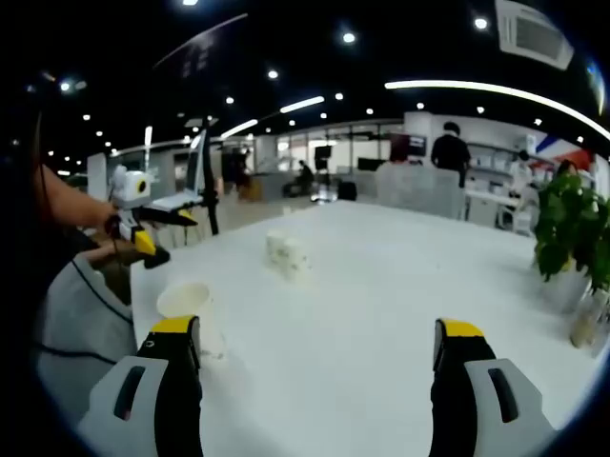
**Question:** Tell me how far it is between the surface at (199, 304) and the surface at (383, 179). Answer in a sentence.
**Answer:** I get 1163 millimeters.

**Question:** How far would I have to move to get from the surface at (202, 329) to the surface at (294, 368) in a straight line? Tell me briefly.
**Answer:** 124 millimeters or so.

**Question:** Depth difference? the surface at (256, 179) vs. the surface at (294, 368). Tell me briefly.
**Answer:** by 5061 millimeters

